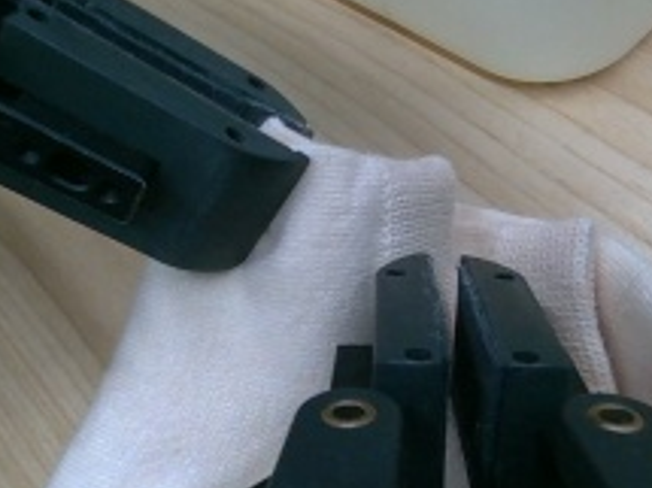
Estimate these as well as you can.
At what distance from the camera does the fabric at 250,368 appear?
9.1 cm
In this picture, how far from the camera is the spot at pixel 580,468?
5.9 cm
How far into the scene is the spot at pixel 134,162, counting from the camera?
9.0 cm
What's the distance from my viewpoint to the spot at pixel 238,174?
8.6 cm
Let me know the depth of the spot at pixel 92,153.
8.8 cm
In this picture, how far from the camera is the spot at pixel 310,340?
9.0 cm
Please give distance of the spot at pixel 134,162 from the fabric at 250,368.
3.1 cm
